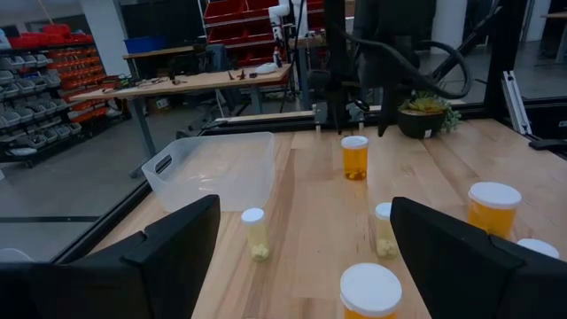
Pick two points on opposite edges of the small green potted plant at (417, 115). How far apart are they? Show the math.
True size ≈ 10.9 cm
Opposite edges: (398, 120), (451, 108)
Size in the image = √((451 − 398)² + (120 − 108)²) = 54 px
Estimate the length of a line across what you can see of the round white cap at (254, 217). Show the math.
True size ≈ 2.6 cm
Opposite edges: (241, 217), (263, 217)
Size in the image = 263 − 241 = 22 px
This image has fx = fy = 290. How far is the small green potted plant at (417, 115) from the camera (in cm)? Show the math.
Depth = focal length × true size / size in the image = 290 × 10.9 / 54 = 58.5 cm
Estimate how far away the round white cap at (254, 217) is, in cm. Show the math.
Depth = focal length × true size / size in the image = 290 × 2.6 / 22 = 34.3 cm
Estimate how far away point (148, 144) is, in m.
2.883
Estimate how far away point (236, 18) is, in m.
3.470
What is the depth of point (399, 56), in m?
0.325
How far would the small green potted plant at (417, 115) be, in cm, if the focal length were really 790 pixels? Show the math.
Depth = focal length × true size / size in the image = 790 × 10.9 / 54 = 159.5 cm
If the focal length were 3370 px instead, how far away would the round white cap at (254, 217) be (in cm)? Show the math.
Depth = focal length × true size / size in the image = 3370 × 2.6 / 22 = 398.3 cm
